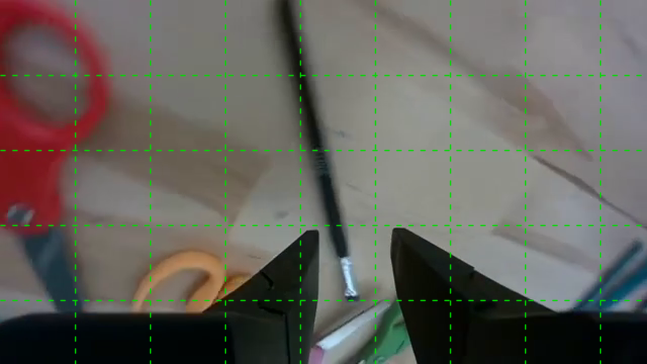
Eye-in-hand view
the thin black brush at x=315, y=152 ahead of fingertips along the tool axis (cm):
2.0
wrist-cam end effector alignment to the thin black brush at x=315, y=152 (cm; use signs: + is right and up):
[-1.4, +2.6]
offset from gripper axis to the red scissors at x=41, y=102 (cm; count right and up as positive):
[-8.8, +4.6]
